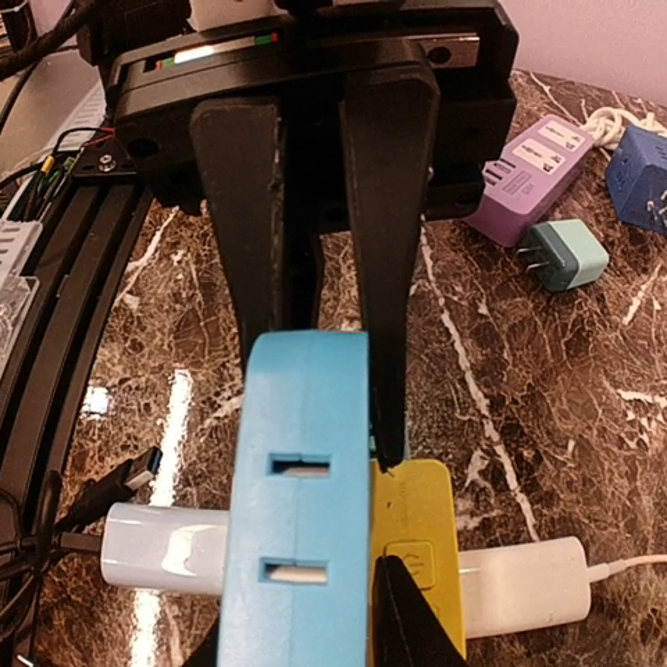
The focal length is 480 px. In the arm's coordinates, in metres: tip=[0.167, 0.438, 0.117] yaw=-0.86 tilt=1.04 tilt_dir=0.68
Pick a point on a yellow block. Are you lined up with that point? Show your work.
Yellow block: pixel (414, 520)
Spot straight below the gripper: (327, 576)
Offset right in the picture ≈ 0.022 m
Offset up in the picture ≈ 0.015 m
Picture right, in the arm's axes = (cos(yaw), sin(yaw)) = (cos(-0.86), sin(-0.86)) = (0.652, -0.758)
Picture up, in the arm's axes = (-sin(yaw), cos(yaw)) = (0.758, 0.652)
Move = offset right * picture right + offset up * picture up = 0.022 * (0.652, -0.758) + 0.015 * (0.758, 0.652) = (0.026, -0.007) m
Target = tip + move = (0.167, 0.438) + (0.026, -0.007) = (0.193, 0.431) m
Distance to move = sqrt(0.026^2 + (-0.007)^2) = 0.027 m
Lined up (within 0.02 m)? 0.027 >= 0.02, so no
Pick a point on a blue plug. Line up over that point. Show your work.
Blue plug: pixel (655, 184)
Spot straight below the gripper: (327, 576)
Offset right in the picture ≈ 0.250 m
Offset up in the picture ≈ 0.245 m
Picture right, in the arm's axes = (cos(yaw), sin(yaw)) = (cos(-0.86), sin(-0.86)) = (0.652, -0.758)
Picture up, in the arm's axes = (-sin(yaw), cos(yaw)) = (0.758, 0.652)
Move = offset right * picture right + offset up * picture up = 0.250 * (0.652, -0.758) + 0.245 * (0.758, 0.652) = (0.349, -0.030) m
Target = tip + move = (0.167, 0.438) + (0.349, -0.030) = (0.516, 0.408) m
Distance to move = sqrt(0.349^2 + (-0.030)^2) = 0.350 m
Already lined up (within 0.02 m)? 0.350 >= 0.02, so no
